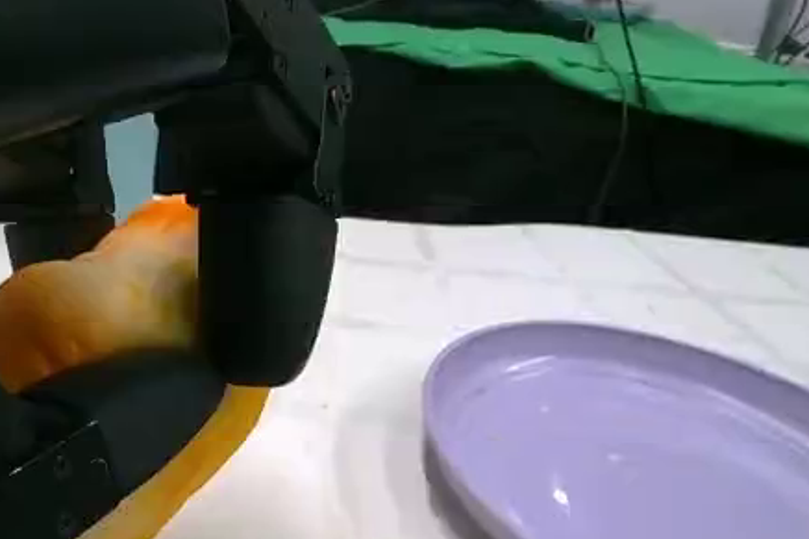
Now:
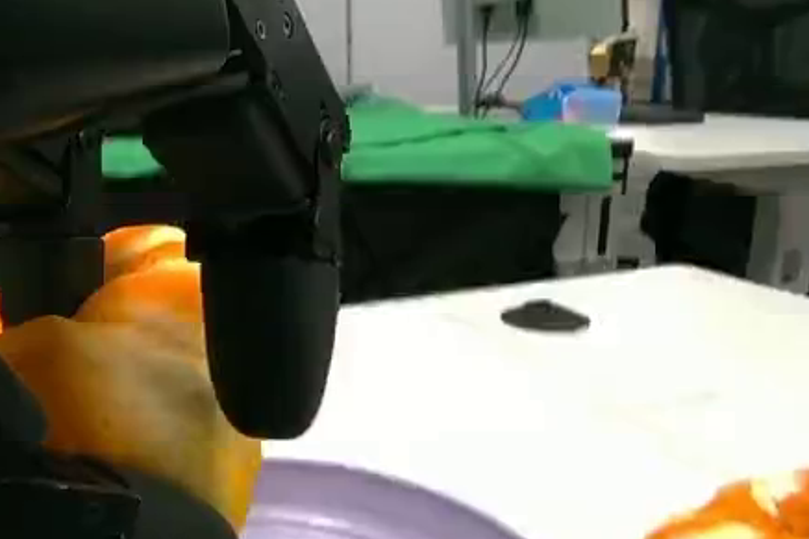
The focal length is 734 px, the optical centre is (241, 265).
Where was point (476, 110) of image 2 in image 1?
[779, 56]
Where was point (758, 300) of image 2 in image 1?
out of view
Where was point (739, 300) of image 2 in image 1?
out of view
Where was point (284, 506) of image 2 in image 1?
[674, 378]
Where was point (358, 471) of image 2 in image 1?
[747, 366]
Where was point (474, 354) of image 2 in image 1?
[794, 303]
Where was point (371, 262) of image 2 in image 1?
[654, 196]
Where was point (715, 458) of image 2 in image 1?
out of view
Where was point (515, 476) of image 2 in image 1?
out of view
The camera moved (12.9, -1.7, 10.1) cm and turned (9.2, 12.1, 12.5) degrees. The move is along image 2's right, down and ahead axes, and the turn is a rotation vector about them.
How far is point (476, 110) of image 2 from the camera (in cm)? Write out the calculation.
In image 1: (779, 56)
Lens distortion: too large to triangulate
Depth by eye ~ 141.6 cm
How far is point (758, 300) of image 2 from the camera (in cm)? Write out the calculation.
In image 1: out of view, so can't triangulate
Depth by eye ~ 54.2 cm
